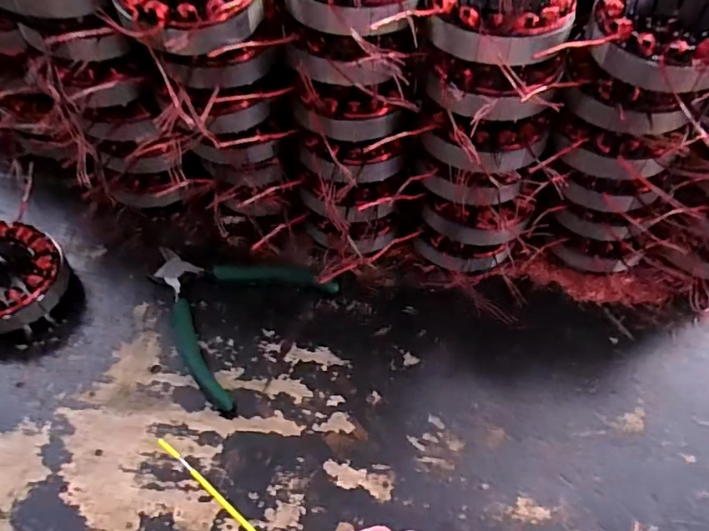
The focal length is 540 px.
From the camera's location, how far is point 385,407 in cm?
36.3

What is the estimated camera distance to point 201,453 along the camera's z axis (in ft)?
1.117

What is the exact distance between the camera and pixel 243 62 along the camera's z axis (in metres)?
0.363

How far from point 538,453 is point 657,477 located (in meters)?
0.079

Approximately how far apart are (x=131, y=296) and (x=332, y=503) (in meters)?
0.226

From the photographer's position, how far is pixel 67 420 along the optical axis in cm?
35.5

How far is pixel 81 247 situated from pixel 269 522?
0.926 feet

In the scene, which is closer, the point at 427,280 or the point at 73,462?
the point at 73,462

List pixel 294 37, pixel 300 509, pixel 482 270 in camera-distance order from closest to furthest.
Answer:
1. pixel 300 509
2. pixel 294 37
3. pixel 482 270

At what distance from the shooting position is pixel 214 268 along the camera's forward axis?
43.3cm

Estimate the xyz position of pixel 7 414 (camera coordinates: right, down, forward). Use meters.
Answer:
(-0.233, 0.102, 0.357)

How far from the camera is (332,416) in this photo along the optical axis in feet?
1.179

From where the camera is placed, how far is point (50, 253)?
40.5 centimetres

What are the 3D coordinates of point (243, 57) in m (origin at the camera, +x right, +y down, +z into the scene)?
(-0.070, -0.130, 0.362)

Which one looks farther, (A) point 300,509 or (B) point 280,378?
(B) point 280,378

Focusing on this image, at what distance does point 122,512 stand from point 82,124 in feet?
0.872

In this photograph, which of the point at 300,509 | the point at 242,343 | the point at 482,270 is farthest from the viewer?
the point at 482,270

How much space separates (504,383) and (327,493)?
0.149 m

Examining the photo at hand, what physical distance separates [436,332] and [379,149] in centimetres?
14.0

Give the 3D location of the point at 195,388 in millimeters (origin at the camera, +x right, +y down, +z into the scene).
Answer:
(-111, 88, 370)

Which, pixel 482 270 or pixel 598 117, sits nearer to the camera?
pixel 598 117

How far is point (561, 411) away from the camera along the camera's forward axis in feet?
1.197

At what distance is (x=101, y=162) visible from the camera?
431 millimetres
